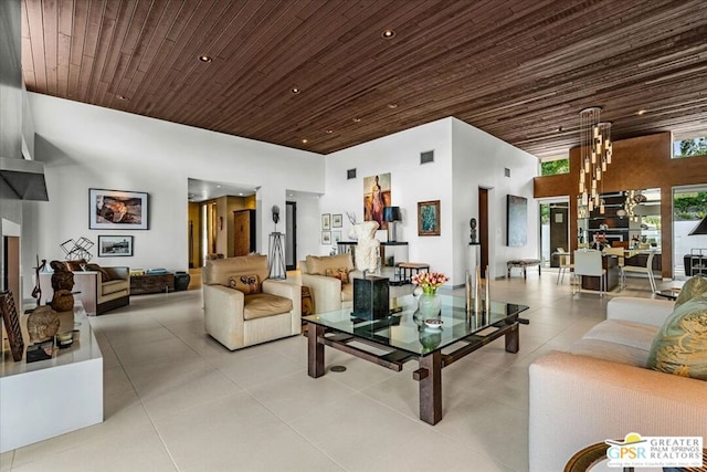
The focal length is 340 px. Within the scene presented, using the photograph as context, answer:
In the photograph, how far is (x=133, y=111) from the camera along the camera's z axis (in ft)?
21.7

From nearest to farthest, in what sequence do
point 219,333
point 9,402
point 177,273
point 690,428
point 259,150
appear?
point 690,428
point 9,402
point 219,333
point 177,273
point 259,150

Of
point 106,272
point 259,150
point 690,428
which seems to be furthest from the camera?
point 259,150

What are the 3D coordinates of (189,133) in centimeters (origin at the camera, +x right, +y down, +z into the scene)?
(-362, -227, 753)

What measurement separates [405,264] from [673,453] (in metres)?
6.46

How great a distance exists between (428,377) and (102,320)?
470 cm

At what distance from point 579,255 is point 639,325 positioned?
4.73 m

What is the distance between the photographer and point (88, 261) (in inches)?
248

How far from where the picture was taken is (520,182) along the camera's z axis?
9.95 m

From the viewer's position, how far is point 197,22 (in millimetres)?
3799

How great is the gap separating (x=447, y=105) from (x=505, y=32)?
2.39 m

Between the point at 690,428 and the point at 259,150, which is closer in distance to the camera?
the point at 690,428

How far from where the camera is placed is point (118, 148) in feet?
21.8

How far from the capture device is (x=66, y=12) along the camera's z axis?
12.0ft

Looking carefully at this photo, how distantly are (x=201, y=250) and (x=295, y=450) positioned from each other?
41.0 ft

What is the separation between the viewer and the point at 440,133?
7.22 meters

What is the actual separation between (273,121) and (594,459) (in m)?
7.32

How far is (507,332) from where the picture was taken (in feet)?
10.2

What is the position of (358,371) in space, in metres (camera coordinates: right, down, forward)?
(0.04, 1.14, 2.86)

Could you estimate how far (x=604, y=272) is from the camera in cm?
650

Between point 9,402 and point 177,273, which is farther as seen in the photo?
point 177,273

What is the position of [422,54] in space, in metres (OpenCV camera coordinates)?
(0.91, -2.38, 4.48)
